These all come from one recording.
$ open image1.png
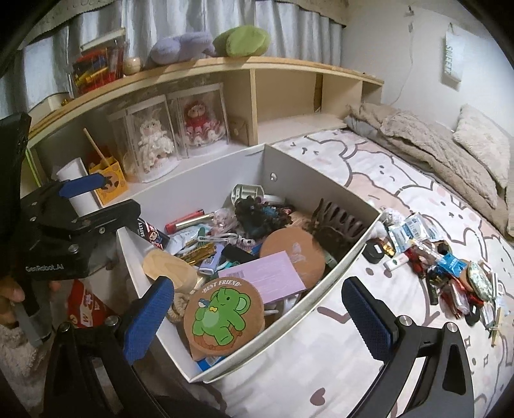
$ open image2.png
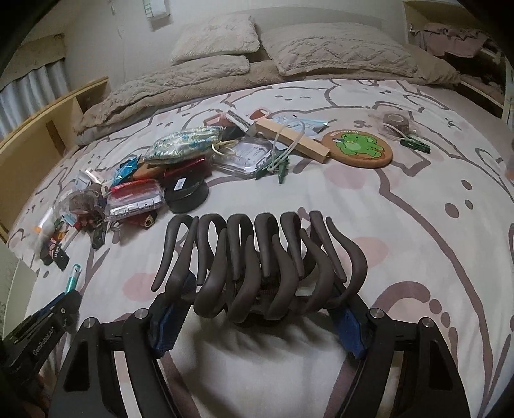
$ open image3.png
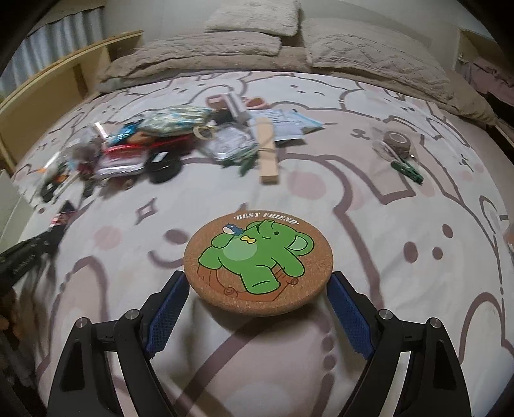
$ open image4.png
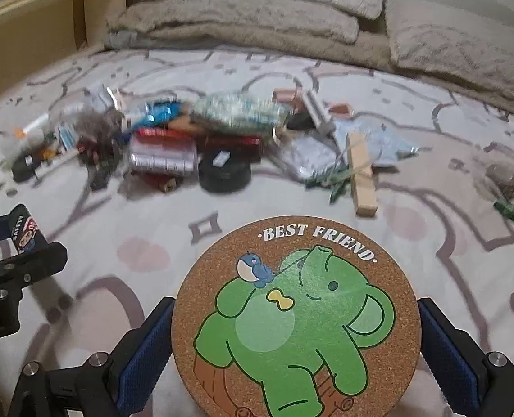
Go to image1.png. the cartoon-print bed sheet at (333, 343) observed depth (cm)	23
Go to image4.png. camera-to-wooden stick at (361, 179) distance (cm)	23
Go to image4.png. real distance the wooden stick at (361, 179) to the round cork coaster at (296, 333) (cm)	18
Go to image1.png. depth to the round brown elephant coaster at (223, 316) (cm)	19
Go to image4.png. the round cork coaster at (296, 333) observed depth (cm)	9
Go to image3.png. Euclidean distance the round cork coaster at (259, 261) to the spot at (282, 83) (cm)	48
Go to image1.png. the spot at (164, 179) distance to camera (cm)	48
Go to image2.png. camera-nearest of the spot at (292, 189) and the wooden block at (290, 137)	spot at (292, 189)
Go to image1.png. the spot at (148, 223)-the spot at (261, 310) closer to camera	spot at (261, 310)
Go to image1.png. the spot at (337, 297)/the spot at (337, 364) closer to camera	spot at (337, 364)
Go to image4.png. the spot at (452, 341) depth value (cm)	7
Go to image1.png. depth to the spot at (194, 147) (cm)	55
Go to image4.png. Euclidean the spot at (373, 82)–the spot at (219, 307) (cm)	57
